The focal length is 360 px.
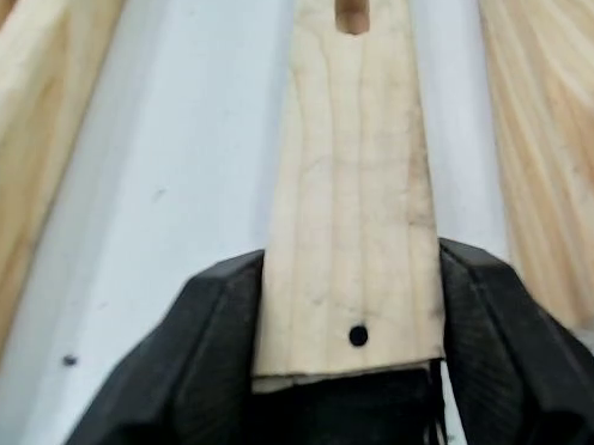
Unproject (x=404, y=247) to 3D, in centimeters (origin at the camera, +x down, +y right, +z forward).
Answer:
(0.6, 2.5, 8.3)

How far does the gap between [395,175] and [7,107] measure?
104 mm

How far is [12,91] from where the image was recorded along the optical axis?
108 mm

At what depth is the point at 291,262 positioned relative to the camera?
0.085m

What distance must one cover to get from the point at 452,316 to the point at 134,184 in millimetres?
102

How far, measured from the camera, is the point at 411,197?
0.287 feet

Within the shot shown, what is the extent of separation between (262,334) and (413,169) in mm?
55

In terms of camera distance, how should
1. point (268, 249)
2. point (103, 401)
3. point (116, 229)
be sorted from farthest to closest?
point (116, 229) > point (268, 249) > point (103, 401)

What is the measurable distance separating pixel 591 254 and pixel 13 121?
0.147 metres

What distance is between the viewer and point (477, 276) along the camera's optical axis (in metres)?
0.065

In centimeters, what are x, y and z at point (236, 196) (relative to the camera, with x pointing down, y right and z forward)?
(-0.8, -1.9, 11.9)

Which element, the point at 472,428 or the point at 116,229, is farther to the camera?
the point at 116,229

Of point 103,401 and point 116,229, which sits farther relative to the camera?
point 116,229

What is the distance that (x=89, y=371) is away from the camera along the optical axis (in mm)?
100

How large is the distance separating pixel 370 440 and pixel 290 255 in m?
0.042

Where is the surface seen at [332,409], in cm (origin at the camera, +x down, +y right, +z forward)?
(3.8, 0.7, 7.1)

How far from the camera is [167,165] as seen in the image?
0.405 feet

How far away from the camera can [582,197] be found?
0.262 feet

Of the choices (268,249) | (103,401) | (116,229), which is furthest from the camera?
(116,229)

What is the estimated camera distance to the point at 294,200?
0.301ft

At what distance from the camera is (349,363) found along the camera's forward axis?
7.3 centimetres

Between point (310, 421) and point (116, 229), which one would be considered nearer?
point (310, 421)

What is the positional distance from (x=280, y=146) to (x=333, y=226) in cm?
2.7
